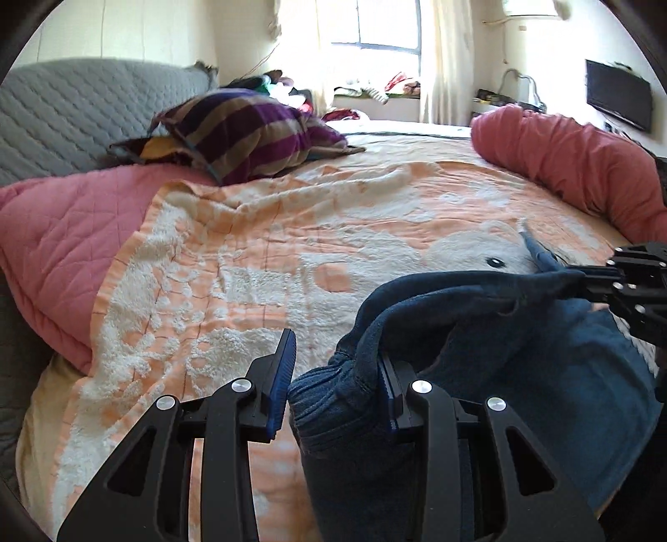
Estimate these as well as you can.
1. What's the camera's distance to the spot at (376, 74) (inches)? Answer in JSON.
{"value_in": 92.0}
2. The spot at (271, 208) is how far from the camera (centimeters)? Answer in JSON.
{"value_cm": 44.1}
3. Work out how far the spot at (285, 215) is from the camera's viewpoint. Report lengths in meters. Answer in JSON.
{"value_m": 0.443}
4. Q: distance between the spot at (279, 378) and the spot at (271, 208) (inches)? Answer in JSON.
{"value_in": 15.6}
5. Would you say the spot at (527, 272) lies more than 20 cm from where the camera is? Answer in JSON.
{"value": true}
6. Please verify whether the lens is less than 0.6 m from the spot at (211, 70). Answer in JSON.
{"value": false}
